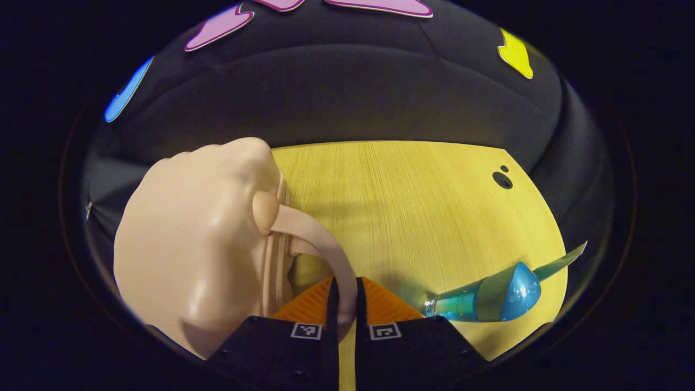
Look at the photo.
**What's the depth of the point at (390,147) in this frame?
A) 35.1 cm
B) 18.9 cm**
A)

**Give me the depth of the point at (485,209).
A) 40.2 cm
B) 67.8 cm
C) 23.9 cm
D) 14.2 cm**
C)

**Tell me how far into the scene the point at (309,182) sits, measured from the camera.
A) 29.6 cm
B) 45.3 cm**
A)

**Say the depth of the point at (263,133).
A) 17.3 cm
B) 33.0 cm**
B)

